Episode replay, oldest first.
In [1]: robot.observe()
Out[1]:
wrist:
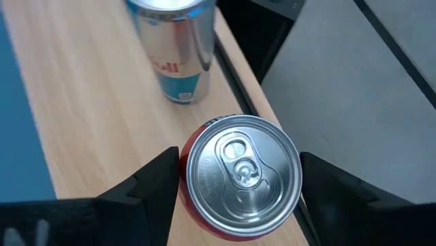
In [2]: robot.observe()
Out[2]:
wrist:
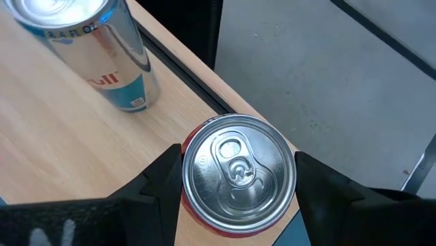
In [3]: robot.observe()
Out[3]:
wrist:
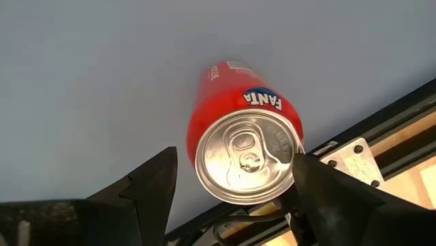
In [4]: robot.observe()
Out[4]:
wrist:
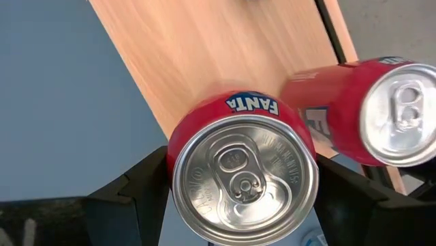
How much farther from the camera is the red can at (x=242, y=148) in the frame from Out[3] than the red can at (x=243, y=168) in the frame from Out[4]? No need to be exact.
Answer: 3 cm
